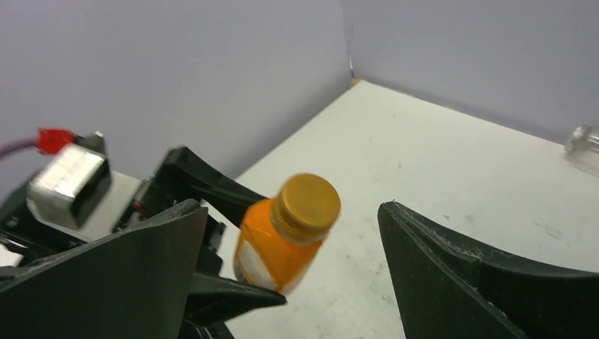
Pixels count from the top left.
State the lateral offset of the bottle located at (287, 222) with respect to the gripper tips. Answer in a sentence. The side-to-side move that centers the gripper on the bottle located at (287, 222) is 3 millimetres left.
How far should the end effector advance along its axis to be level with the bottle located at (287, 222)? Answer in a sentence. To be level with the bottle located at (287, 222), the gripper must still advance 13 millimetres.
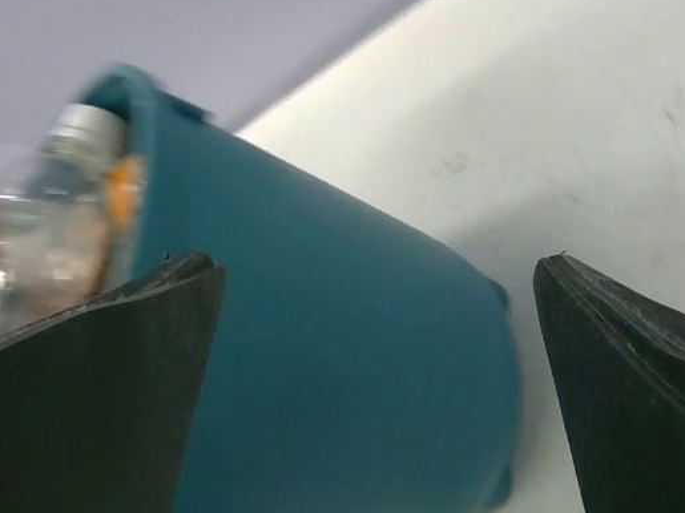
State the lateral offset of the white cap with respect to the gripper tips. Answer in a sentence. The side-to-side move that centers the gripper on the white cap is 150 millimetres left.
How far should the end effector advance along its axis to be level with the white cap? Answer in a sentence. To be level with the white cap, the gripper must still advance 134 millimetres.
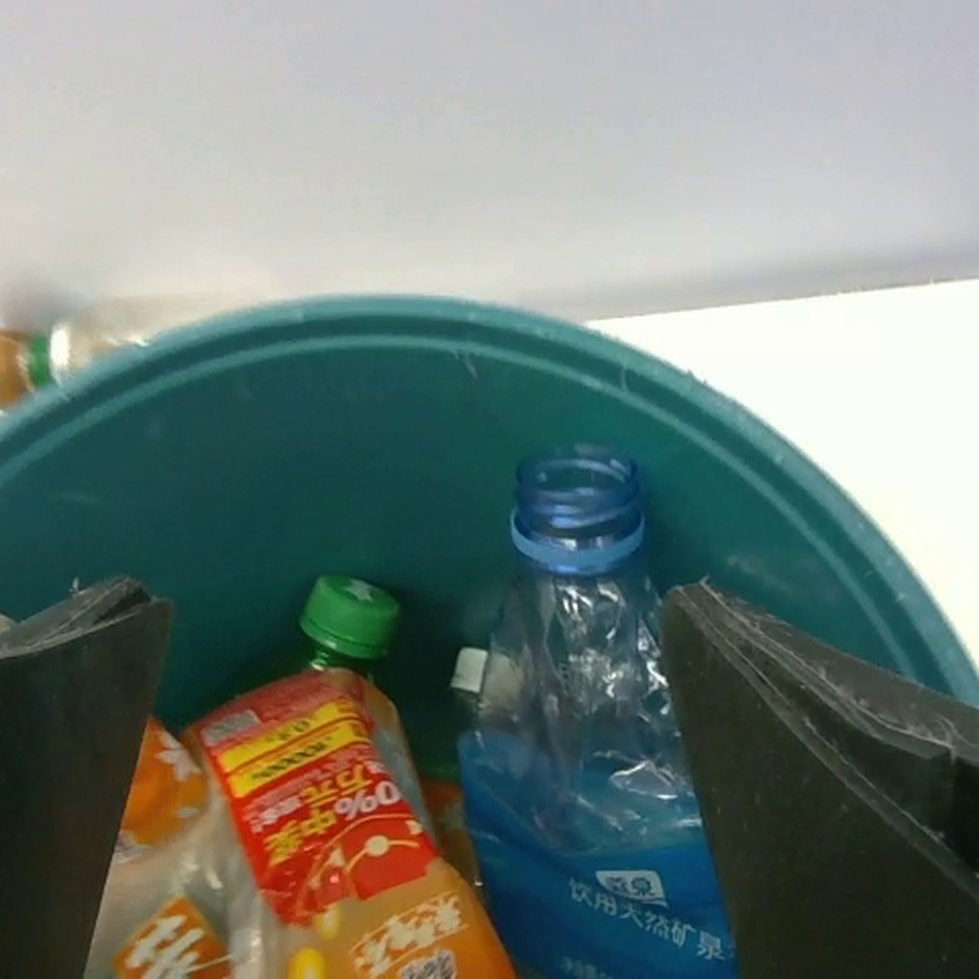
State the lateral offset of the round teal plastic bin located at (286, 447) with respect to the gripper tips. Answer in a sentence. The side-to-side move that centers the gripper on the round teal plastic bin is 34 millimetres left.
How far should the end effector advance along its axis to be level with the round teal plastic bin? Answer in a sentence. To be level with the round teal plastic bin, the gripper must still advance 78 millimetres.
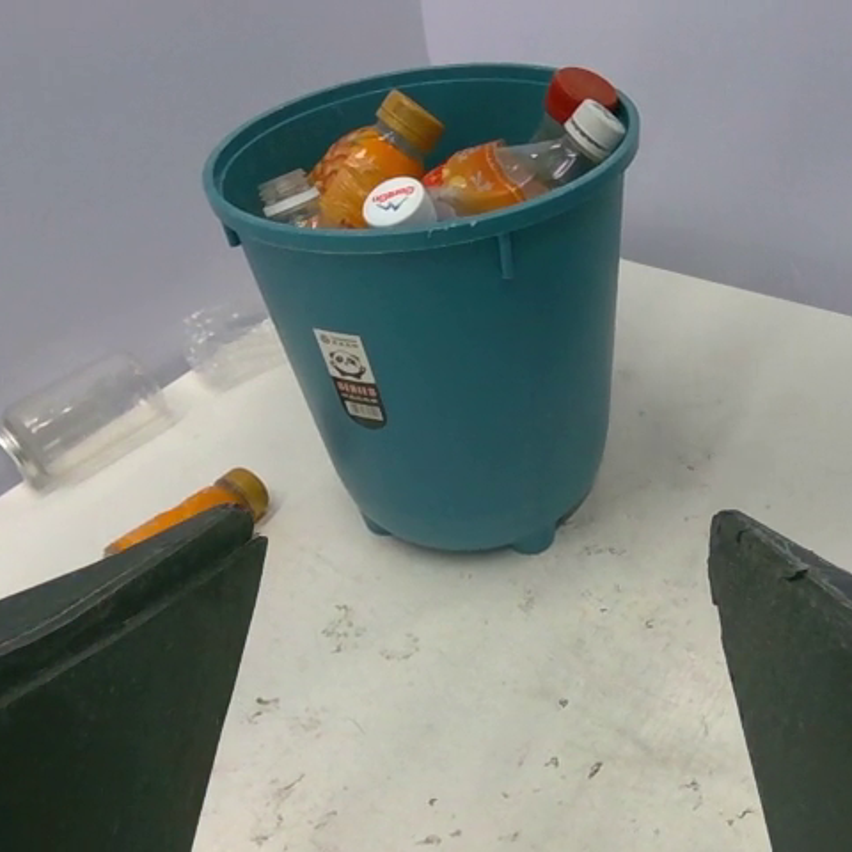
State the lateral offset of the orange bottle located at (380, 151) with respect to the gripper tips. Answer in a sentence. The side-to-side move that centers the gripper on the orange bottle located at (380, 151) is 75 millimetres left.
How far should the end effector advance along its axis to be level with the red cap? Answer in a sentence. To be level with the red cap, the gripper must still advance 347 millimetres.
